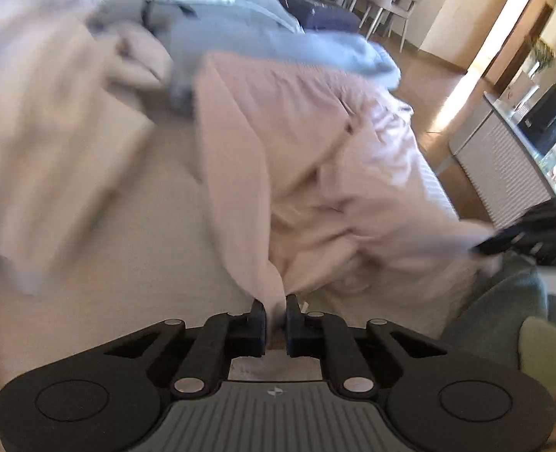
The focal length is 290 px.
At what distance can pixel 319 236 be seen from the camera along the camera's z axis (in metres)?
0.232

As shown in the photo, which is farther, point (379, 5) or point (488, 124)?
point (379, 5)

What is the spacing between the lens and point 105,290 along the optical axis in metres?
0.188

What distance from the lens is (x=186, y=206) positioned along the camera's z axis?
9.63 inches

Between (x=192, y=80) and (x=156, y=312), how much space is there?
0.749 feet

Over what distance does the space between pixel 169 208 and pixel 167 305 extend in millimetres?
86

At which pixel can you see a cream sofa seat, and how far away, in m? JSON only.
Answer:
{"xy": [128, 253], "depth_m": 0.211}

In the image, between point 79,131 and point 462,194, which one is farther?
point 462,194

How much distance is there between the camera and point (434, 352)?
0.069 metres

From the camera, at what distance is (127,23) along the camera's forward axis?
14.35 inches

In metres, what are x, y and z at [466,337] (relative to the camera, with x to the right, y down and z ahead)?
(0.185, 0.108, 0.221)

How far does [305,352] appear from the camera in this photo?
90mm

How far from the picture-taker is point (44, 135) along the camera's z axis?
0.149 m

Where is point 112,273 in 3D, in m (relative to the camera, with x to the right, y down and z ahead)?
(-0.130, 0.036, 0.198)

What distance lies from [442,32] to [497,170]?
2.668m

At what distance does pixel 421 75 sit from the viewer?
1.935 m

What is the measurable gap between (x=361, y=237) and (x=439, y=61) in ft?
11.735

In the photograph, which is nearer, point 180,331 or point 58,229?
point 180,331
